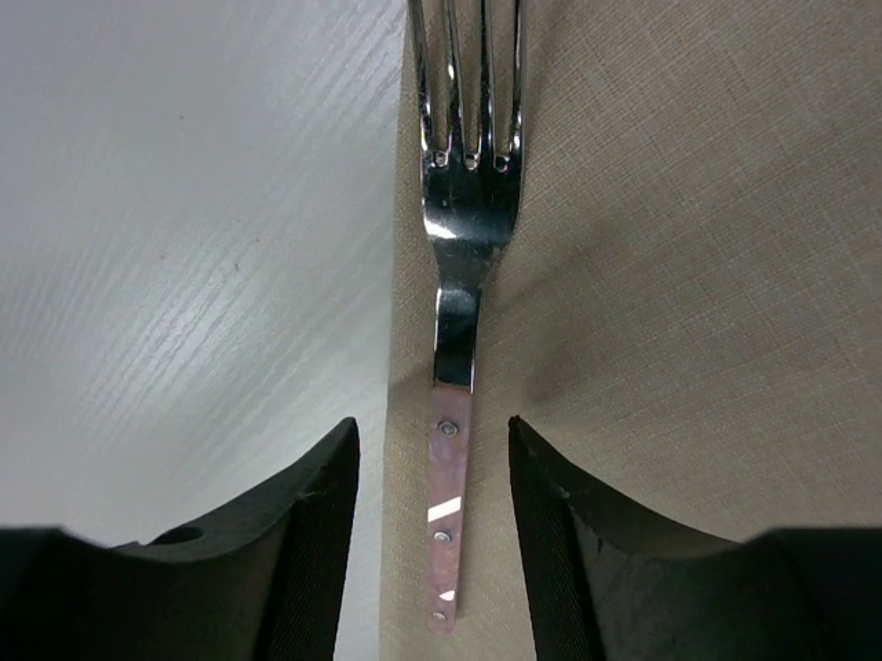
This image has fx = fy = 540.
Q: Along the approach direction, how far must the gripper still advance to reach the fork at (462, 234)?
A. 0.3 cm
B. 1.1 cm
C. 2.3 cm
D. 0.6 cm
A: C.
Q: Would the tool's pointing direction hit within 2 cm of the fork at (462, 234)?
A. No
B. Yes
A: A.
